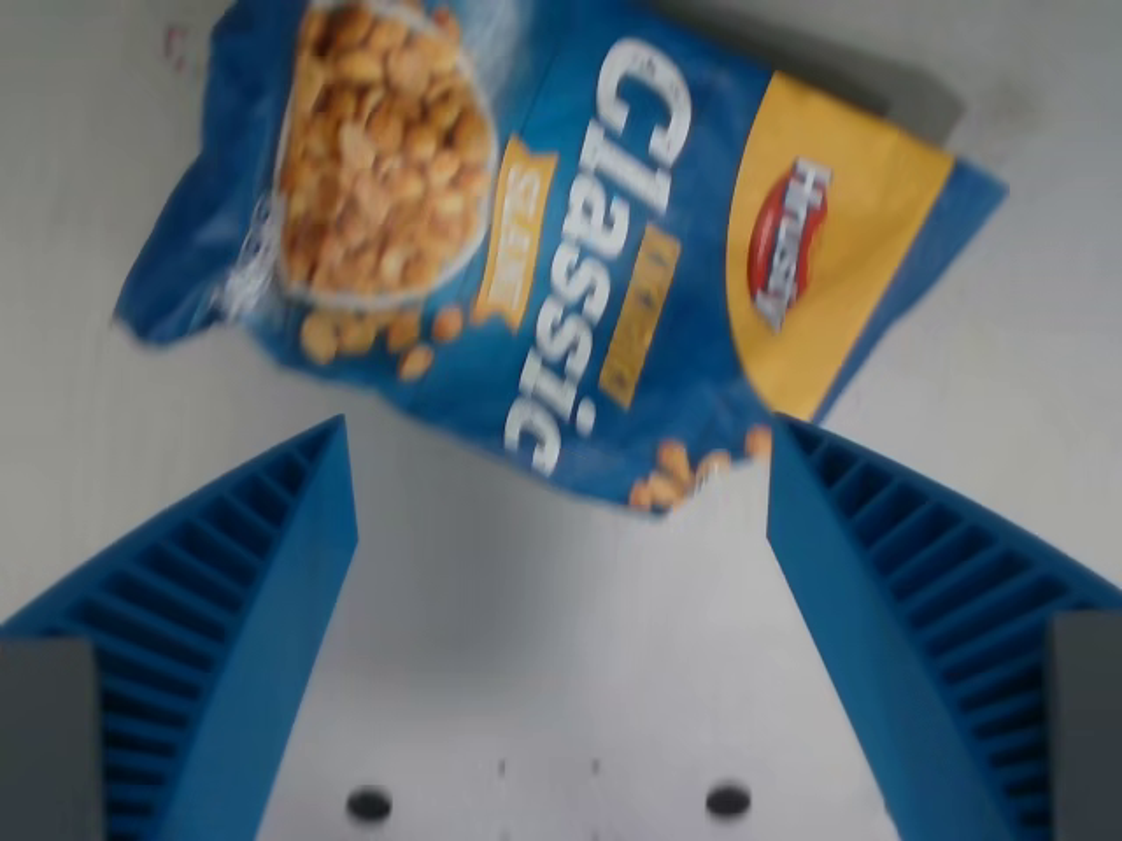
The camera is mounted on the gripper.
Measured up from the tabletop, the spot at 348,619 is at 0.0 cm.
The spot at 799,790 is 0.0 cm above the tabletop.
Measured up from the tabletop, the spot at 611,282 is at 1.7 cm.
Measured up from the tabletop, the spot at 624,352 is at 2.1 cm.
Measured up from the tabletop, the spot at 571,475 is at 2.3 cm.
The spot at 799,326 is 3.3 cm above the tabletop.
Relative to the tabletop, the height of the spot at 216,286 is 3.8 cm.
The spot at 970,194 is 3.4 cm above the tabletop.
